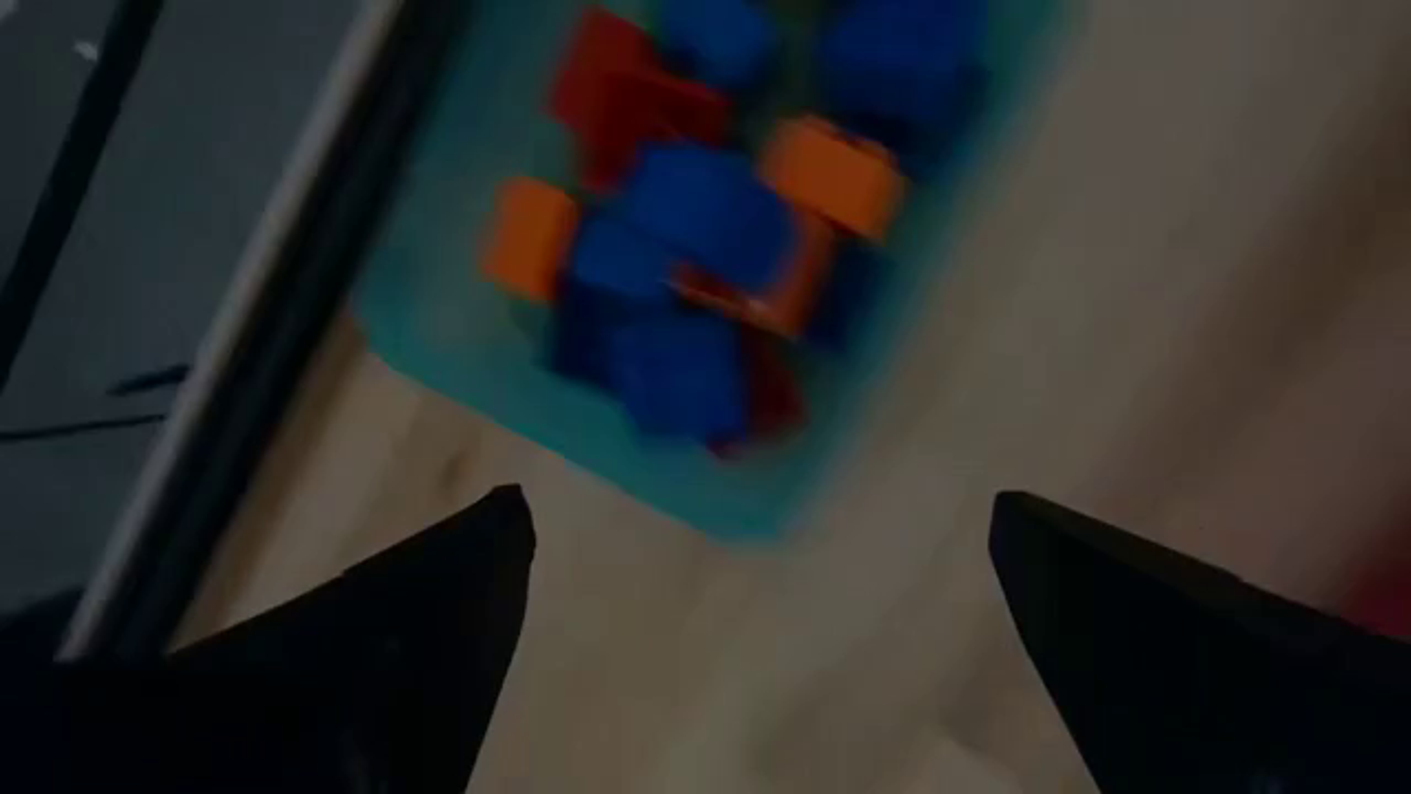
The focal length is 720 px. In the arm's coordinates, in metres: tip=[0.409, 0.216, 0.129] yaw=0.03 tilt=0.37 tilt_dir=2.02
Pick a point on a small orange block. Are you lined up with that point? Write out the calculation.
Small orange block: at (536, 212)
Going straight down, the gripper lands at: (802, 457)
Error right in the picture ≈ -0.075 m
Error up in the picture ≈ 0.073 m
Picture right, in the arm's axes = (cos(yaw), sin(yaw)) = (cos(0.03), sin(0.03)) = (1.000, 0.030)
Picture up, in the arm's axes = (-sin(yaw), cos(yaw)) = (-0.030, 1.000)
Move = error right · picture right + error up · picture up = -0.075 · (1.000, 0.030) + 0.073 · (-0.030, 1.000) = (-0.077, 0.071) m
New position = tip + move = (0.409, 0.216) + (-0.077, 0.071) = (0.332, 0.287) m
Length of the move = √((-0.077)² + 0.071²) = 0.105 m
Lined up (within 0.02 m)? 0.105 ≥ 0.02, so no
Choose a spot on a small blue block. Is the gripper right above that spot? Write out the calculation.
Small blue block: at (737, 54)
Going straight down, the gripper lands at: (802, 457)
Error right in the picture ≈ -0.016 m
Error up in the picture ≈ 0.112 m
Picture right, in the arm's axes = (cos(yaw), sin(yaw)) = (cos(0.03), sin(0.03)) = (1.000, 0.030)
Picture up, in the arm's axes = (-sin(yaw), cos(yaw)) = (-0.030, 1.000)
Move = error right · picture right + error up · picture up = -0.016 · (1.000, 0.030) + 0.112 · (-0.030, 1.000) = (-0.019, 0.112) m
New position = tip + move = (0.409, 0.216) + (-0.019, 0.112) = (0.390, 0.328) m
Length of the move = √((-0.019)² + 0.112²) = 0.114 m
Lined up (within 0.02 m)? 0.114 ≥ 0.02, so no
